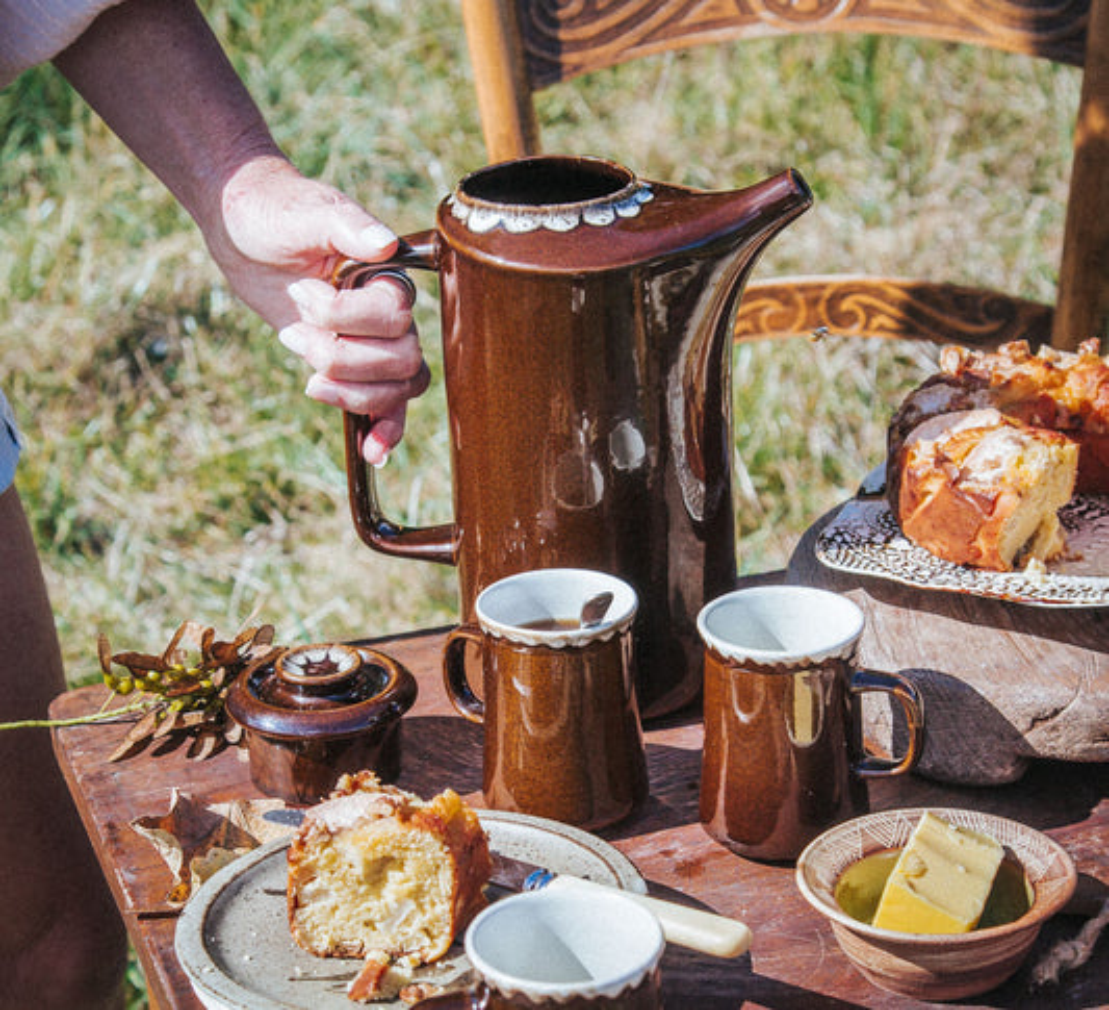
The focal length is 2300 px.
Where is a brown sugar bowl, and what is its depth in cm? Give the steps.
Location: (321, 717)
Edges: (246, 742), (415, 686)
Size in pixels = √((415 − 246)² + (742 − 686)²) = 178 px
Physical size ≈ 9.0 cm
Depth = focal length × physical size ÷ size in pixels = 2300 × 9.0 ÷ 178 = 116.3 cm
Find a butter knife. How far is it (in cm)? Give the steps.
Location: (664, 911)
Edges: (494, 863), (750, 944)
Size in pixels = √((750 − 494)² + (944 − 863)²) = 269 px
Physical size ≈ 11.4 cm
Depth = focal length × physical size ÷ size in pixels = 2300 × 11.4 ÷ 269 = 97.5 cm
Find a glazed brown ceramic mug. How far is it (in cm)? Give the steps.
Location: (789, 719)
Edges: (783, 859), (793, 586)
Size in pixels = √((793 − 783)² + (859 − 586)²) = 273 px
Physical size ≈ 12.9 cm
Depth = focal length × physical size ÷ size in pixels = 2300 × 12.9 ÷ 273 = 108.7 cm
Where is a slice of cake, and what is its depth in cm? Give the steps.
Location: (385, 873)
Edges: (288, 898), (487, 846)
Size in pixels = √((487 − 288)² + (898 − 846)²) = 206 px
Physical size ≈ 9.3 cm
Depth = focal length × physical size ÷ size in pixels = 2300 × 9.3 ÷ 206 = 103.8 cm
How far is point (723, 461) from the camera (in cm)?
122.7
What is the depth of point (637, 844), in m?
1.14
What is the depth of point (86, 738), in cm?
129.1
